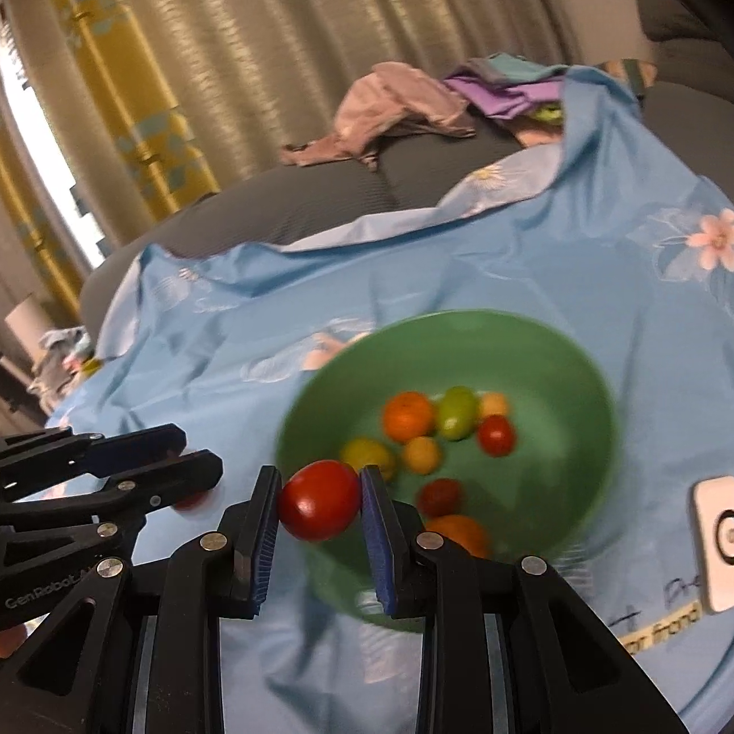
[request] Is it left or right that the blue flowered cloth at (594, 235) needs to move in order to be horizontally centred in the image?
[reply] left
[request] Determine if the blue flowered cloth at (594, 235) sits right or left of the red tomato at (320, 501) in the picture.
[reply] right
[request] Imagine the robot picked up the blue flowered cloth at (594, 235) and placed it at the green bowl at (534, 496). Would it have moved the object closer to the camera or farther from the camera?
[reply] closer
[request] Considering only the vertical axis of the image, is the green bowl at (534, 496) down or up from the blue flowered cloth at (594, 235)?
[reply] down
[request] For a robot that picked up the red tomato at (320, 501), which way would it carry it to reach the green bowl at (534, 496), left or right in the frame?
[reply] right
[request] As seen in the frame, should the blue flowered cloth at (594, 235) be carried up or down to reach the red tomato at (320, 501)?
[reply] down
